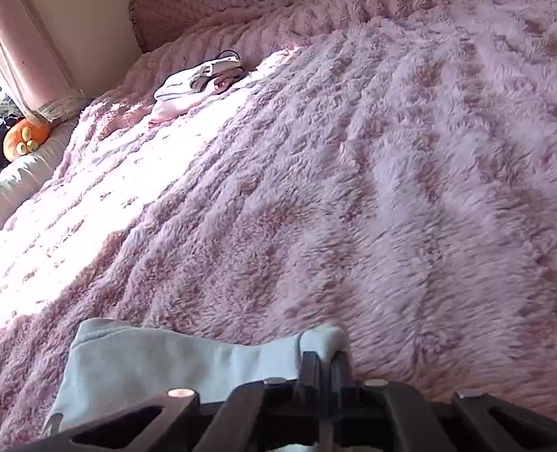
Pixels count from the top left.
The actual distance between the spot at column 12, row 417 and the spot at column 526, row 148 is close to 51.9 cm.
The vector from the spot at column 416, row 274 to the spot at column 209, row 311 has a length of 15.8 cm.
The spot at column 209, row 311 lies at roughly 32.3 cm from the camera.
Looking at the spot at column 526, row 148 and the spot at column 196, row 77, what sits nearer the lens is the spot at column 526, row 148.
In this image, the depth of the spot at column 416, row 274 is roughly 25.0 cm.
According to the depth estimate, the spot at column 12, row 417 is 33.1 cm from the camera.
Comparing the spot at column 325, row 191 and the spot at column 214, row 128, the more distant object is the spot at column 214, row 128.
